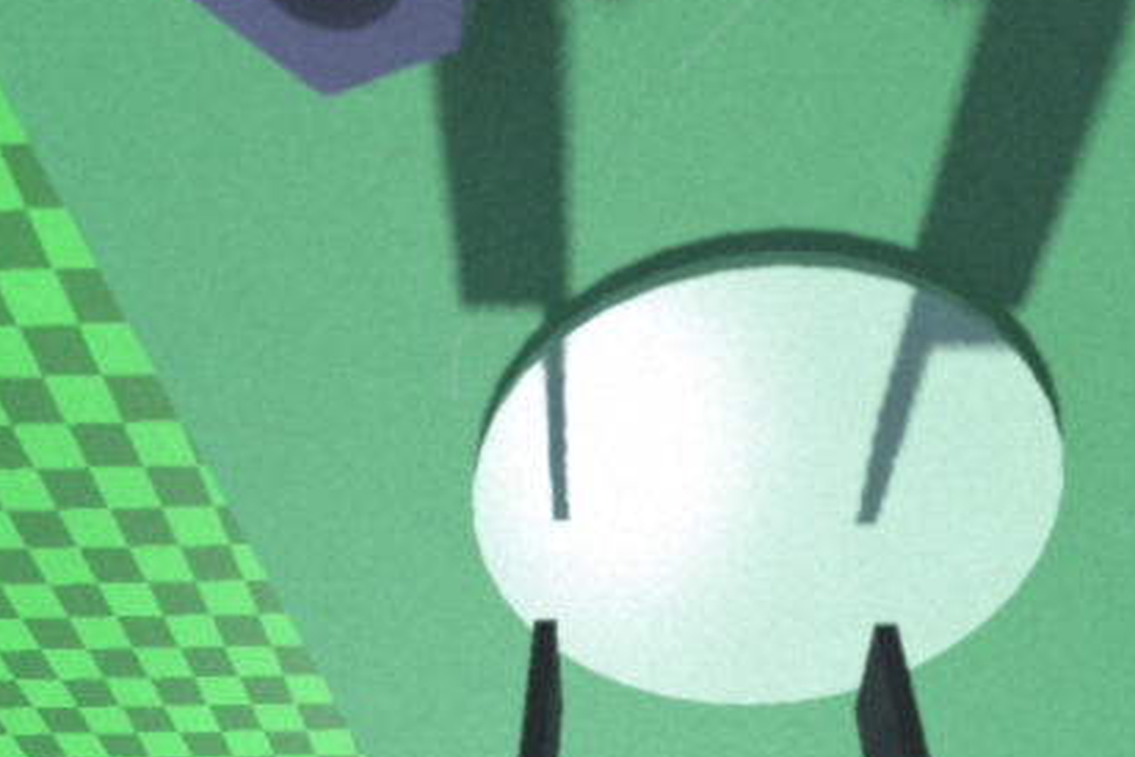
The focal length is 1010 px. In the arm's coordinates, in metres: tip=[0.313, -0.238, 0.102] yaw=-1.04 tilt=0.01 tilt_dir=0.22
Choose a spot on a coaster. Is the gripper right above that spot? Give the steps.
Coaster: at (766, 476)
Spot straight below the gripper: (705, 556)
Offset right in the image ≈ 0.008 m
Offset up in the image ≈ 0.016 m
Image right, in the arm's axes = (cos(yaw), sin(yaw)) = (cos(-1.04), sin(-1.04)) = (0.506, -0.862)
Image up, in the arm's axes = (-sin(yaw), cos(yaw)) = (0.862, 0.506)
Move = offset right · image right + offset up · image up = 0.008 · (0.506, -0.862) + 0.016 · (0.862, 0.506) = (0.018, 0.001) m
New position = tip + move = (0.313, -0.238) + (0.018, 0.001) = (0.331, -0.237) m
Length of the move = √(0.018² + 0.001²) = 0.018 m
Lined up (within 0.02 m)? 0.018 < 0.02, so yes
